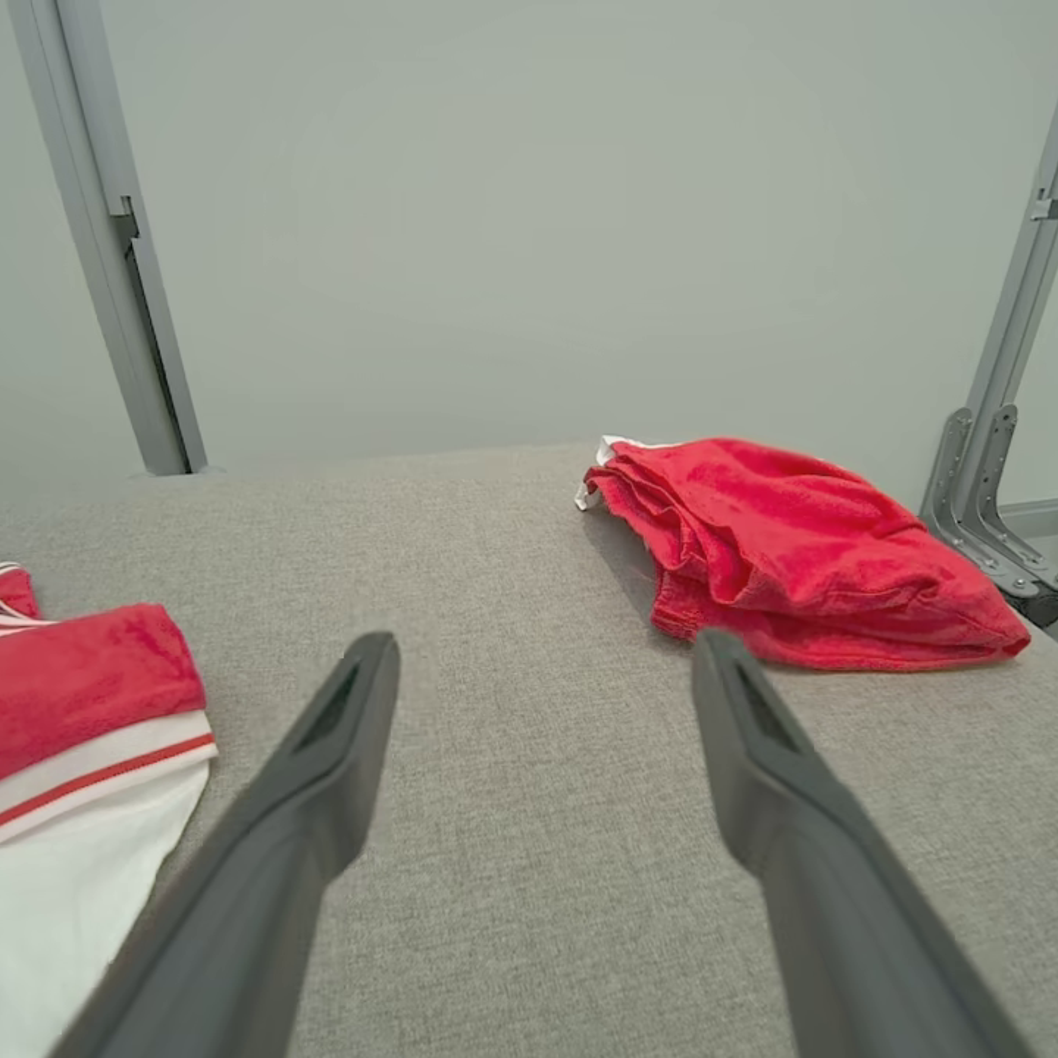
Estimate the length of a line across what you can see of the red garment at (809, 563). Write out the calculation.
Actual size: about 16.9 cm
Opposite edges: (616, 515), (1015, 615)
Size in the image = sqrt((1015 - 616)^2 + (615 - 515)^2) = 411 px
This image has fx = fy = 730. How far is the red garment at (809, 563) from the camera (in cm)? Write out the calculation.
Distance from the camera = focal length * actual size / size in the image = 730 * 16.9 / 411 = 30.0 cm
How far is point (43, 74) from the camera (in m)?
0.594
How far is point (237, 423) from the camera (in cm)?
78.3
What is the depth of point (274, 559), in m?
0.352
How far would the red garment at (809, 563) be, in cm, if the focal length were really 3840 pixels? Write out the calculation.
Distance from the camera = focal length * actual size / size in the image = 3840 * 16.9 / 411 = 157.9 cm
